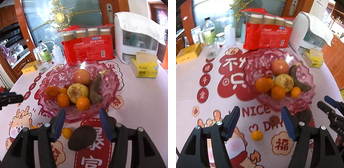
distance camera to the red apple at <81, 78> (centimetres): 27.9
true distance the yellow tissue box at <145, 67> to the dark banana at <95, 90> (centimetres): 27.1
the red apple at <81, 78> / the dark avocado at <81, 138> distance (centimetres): 19.4
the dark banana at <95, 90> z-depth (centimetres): 24.2
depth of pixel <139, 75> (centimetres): 30.1
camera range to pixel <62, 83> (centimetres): 33.4
